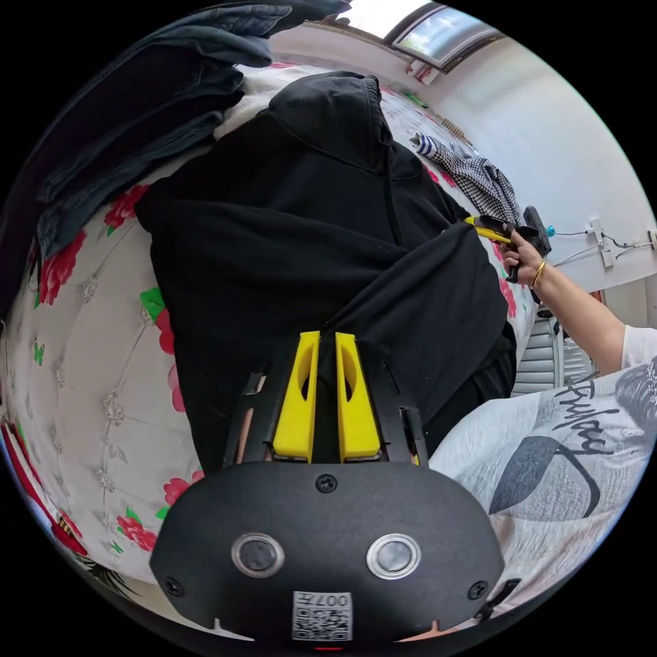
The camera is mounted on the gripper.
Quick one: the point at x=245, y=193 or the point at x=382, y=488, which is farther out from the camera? the point at x=245, y=193
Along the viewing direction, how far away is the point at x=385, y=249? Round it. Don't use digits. twenty-three centimetres
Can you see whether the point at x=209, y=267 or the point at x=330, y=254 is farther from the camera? the point at x=330, y=254
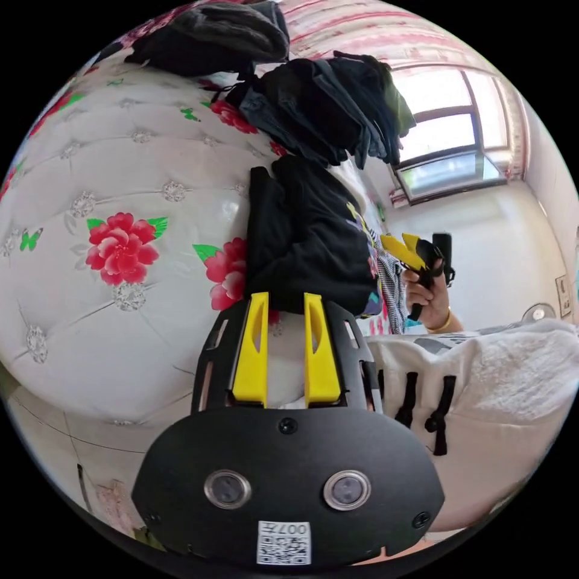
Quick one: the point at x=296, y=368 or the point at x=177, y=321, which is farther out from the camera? the point at x=296, y=368
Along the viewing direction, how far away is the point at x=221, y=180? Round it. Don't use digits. twenty-five centimetres
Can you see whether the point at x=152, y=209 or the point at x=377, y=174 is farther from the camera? the point at x=377, y=174
